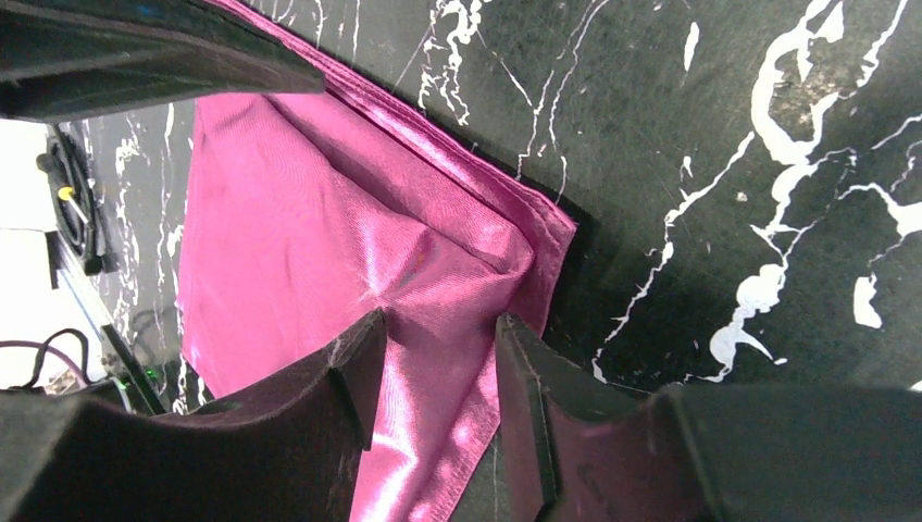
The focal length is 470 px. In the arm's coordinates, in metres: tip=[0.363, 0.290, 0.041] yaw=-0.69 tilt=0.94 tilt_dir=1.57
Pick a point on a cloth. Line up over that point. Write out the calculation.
Cloth: pixel (353, 218)
Where the gripper would land: (440, 320)
Offset right in the image ≈ -0.048 m
Offset up in the image ≈ 0.029 m
Image right, in the arm's axes = (cos(yaw), sin(yaw)) = (cos(-0.69), sin(-0.69)) = (0.771, -0.637)
Image up, in the arm's axes = (-sin(yaw), cos(yaw)) = (0.637, 0.771)
Move = offset right × image right + offset up × image up = -0.048 × (0.771, -0.637) + 0.029 × (0.637, 0.771) = (-0.019, 0.053) m
New position = tip + move = (0.363, 0.290) + (-0.019, 0.053) = (0.344, 0.343) m
Distance to move = √((-0.019)² + 0.053²) = 0.056 m
Lined up already (within 0.02 m)? 0.056 ≥ 0.02, so no
